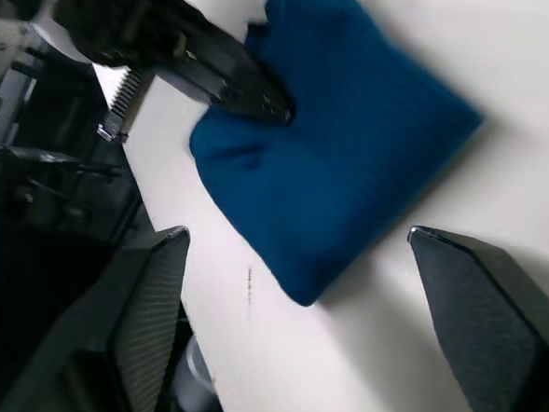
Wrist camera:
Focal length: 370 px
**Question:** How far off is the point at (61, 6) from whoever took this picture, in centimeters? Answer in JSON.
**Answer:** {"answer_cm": 13.6}

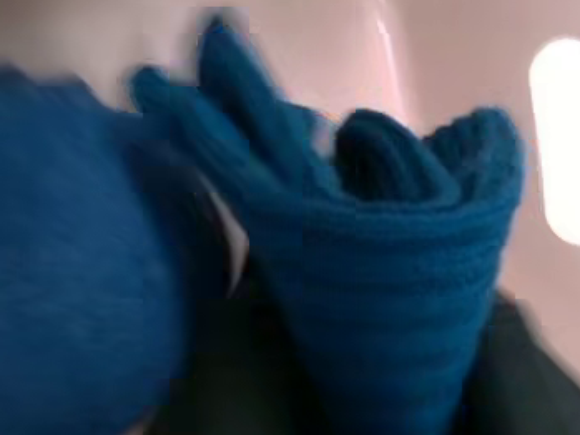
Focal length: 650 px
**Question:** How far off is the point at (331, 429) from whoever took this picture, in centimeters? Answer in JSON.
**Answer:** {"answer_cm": 6.3}

